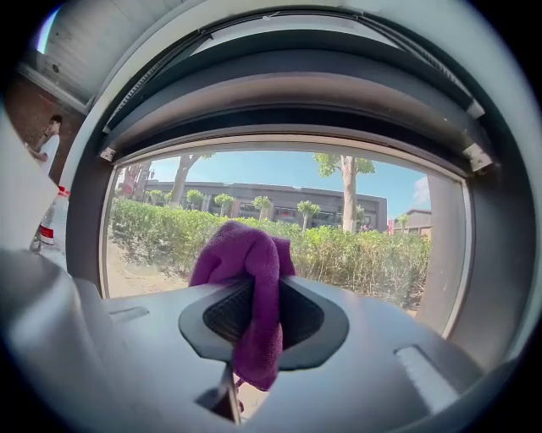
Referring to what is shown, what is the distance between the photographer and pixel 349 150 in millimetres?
141

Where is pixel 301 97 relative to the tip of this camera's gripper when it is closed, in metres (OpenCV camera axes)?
(0.044, -0.187, 0.009)

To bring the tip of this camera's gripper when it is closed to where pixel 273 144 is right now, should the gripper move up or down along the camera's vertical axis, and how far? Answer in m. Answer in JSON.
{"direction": "up", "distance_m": 0.145}

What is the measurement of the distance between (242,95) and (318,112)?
0.09 metres

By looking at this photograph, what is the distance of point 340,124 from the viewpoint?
11.5 cm

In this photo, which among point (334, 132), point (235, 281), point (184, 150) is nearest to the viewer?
point (235, 281)

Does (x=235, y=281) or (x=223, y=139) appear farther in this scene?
(x=223, y=139)

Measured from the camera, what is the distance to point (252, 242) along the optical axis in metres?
0.10

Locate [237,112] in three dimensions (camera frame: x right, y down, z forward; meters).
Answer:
(-0.042, -0.132, 0.140)

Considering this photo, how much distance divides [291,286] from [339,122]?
0.17 metres

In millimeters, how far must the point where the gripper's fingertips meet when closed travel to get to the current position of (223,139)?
173

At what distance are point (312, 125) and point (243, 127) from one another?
81 mm

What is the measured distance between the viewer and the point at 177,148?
0.18 metres

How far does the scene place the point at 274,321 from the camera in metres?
0.09

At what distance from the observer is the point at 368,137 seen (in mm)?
112

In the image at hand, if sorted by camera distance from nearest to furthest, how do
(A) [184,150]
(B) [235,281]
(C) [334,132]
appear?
(B) [235,281] → (C) [334,132] → (A) [184,150]

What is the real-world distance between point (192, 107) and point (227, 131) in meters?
0.07

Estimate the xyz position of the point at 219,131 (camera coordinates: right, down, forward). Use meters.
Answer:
(-0.066, -0.108, 0.146)

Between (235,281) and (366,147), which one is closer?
(235,281)

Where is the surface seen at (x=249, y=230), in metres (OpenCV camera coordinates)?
(-0.016, 0.014, 0.102)

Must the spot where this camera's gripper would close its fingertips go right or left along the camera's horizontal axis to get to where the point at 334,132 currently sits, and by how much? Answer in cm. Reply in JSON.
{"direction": "right", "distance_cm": 7.9}

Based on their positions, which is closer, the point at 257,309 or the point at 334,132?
the point at 257,309

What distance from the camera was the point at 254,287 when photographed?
9.1cm

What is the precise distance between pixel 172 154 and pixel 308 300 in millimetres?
299

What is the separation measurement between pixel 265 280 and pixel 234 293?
0.03 m

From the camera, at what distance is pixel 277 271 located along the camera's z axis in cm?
9.6

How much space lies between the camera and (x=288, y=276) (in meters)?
0.10
